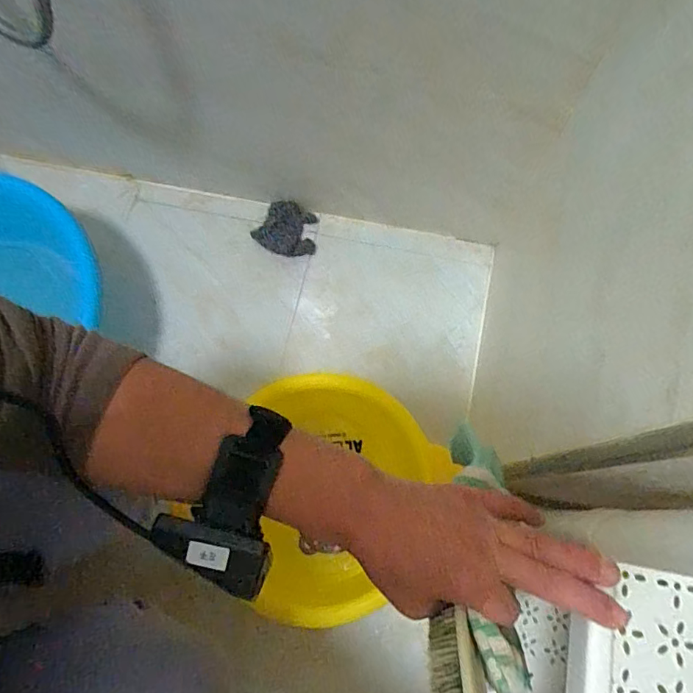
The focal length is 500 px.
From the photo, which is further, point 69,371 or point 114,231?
point 114,231

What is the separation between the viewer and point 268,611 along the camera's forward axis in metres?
0.528

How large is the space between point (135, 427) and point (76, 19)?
1.631ft

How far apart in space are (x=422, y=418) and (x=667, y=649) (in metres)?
0.390

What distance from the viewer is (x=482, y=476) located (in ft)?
1.143

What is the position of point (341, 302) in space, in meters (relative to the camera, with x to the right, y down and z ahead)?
(-0.007, -0.067, 0.760)

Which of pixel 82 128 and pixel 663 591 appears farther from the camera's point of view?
pixel 82 128

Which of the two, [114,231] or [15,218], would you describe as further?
[114,231]

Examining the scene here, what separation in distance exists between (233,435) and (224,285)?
514mm

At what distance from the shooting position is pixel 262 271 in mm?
771

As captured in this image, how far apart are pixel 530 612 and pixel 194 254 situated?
2.244ft

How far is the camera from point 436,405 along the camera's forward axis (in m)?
0.684

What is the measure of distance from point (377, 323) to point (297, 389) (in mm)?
190

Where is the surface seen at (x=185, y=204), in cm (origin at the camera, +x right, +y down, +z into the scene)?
(-26.4, -23.4, 82.1)

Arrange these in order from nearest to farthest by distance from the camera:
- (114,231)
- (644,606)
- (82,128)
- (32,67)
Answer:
(644,606)
(32,67)
(82,128)
(114,231)

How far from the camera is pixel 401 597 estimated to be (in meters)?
0.295

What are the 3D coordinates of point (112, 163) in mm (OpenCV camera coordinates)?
(-371, -290, 796)

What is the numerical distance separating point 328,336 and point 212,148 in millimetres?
319

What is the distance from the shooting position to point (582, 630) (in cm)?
29.1

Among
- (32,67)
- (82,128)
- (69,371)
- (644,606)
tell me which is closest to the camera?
(69,371)

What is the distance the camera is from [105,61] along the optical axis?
1.947 ft

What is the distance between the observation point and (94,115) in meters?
0.704

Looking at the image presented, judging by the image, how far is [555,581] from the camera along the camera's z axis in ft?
0.923
